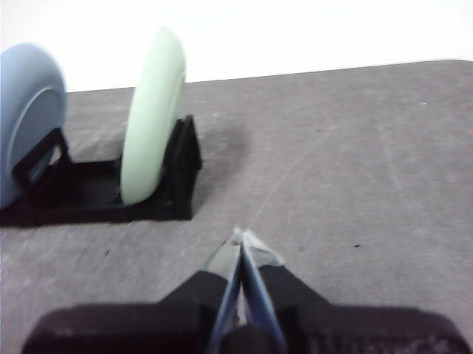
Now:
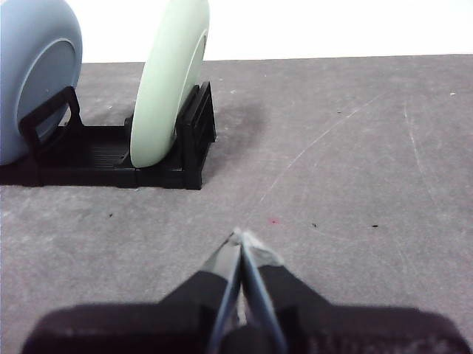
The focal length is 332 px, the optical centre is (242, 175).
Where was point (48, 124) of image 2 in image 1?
[39, 166]
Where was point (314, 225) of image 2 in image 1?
[301, 249]
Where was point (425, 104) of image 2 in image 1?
[398, 117]
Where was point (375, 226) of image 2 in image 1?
[357, 246]
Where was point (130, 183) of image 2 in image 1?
[123, 218]
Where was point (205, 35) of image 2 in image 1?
[183, 76]
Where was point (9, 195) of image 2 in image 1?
[8, 239]
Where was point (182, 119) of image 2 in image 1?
[169, 156]
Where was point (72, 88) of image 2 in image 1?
[59, 129]
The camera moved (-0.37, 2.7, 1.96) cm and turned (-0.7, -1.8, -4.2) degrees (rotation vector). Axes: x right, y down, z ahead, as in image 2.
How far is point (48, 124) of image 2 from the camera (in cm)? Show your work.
Match in image 1: (39, 166)
Lens distortion: small
With the camera's turn undone = (39, 166) rotated by (0.7, 1.8, 4.2) degrees = (54, 148)
Shift in y = 148 - 124 = 24 px
Pixels from centre = 148 - 175 = -27 px
Depth = (focal length · move down - pixels from centre · move ahead) / shift = (332 · 2.7 - (-27) · 1.96) / 24 = (896.4 - (-52.92)) / 24 = 949.32 / 24 = 39.6 cm
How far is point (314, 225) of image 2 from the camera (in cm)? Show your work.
Match in image 1: (301, 249)
Lens distortion: small
With the camera's turn undone = (301, 249) rotated by (0.7, 1.8, 4.2) degrees = (306, 250)
Shift in y = 250 - 225 = 25 px
Pixels from centre = 250 - 175 = 75 px
Depth = (focal length · move down - pixels from centre · move ahead) / shift = (332 · 2.7 - 75 · 1.96) / 25 = (896.4 - 147) / 25 = 749.4 / 25 = 30.0 cm
